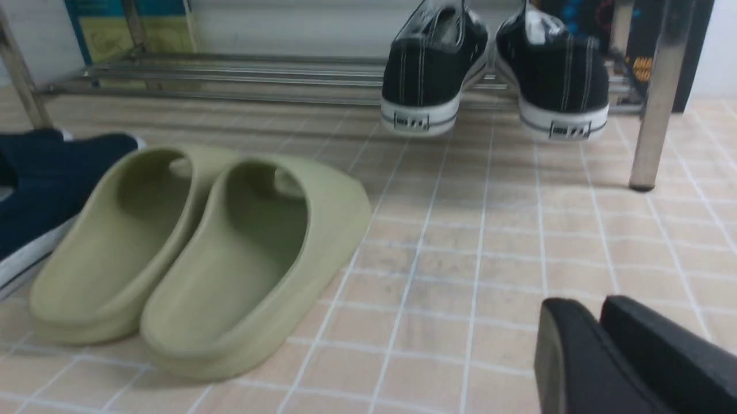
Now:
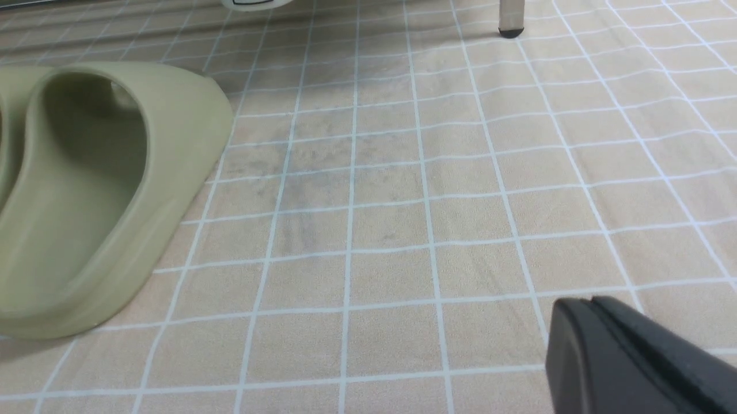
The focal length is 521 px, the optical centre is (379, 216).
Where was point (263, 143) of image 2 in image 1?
[395, 244]
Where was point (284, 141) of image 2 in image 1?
[414, 246]
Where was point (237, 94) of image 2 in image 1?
[375, 197]
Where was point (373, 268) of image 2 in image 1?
[490, 384]
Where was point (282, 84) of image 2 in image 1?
[417, 195]
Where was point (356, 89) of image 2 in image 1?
[484, 212]
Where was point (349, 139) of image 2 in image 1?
[474, 256]
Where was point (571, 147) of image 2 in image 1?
[701, 309]
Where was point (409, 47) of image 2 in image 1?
[537, 183]
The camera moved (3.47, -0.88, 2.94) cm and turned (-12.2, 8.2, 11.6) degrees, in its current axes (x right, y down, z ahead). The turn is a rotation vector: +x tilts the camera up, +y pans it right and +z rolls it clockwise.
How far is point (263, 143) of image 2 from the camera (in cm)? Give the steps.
Match in image 1: (395, 244)
Lens distortion: small
Without the rotation = (395, 244) rotated by (12.2, -8.2, -11.6) degrees = (314, 137)
Parallax in x = 314 - 263 = 51 px
Pixels from centre = 314 - 379 = -65 px
Depth = (focal length * move right - pixels from centre * move ahead) / parallax = (521 * 3.47 - (-65) * 2.94) / 51 = (1807.87 - (-191.1)) / 51 = 1998.97 / 51 = 39.2 cm
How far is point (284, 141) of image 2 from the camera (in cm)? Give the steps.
Match in image 1: (414, 246)
Lens distortion: small
Without the rotation = (414, 246) rotated by (12.2, -8.2, -11.6) degrees = (334, 135)
Parallax in x = 334 - 284 = 50 px
Pixels from centre = 334 - 379 = -45 px
Depth = (focal length * move right - pixels from centre * move ahead) / parallax = (521 * 3.47 - (-45) * 2.94) / 50 = (1807.87 - (-132.3)) / 50 = 1940.17 / 50 = 38.8 cm
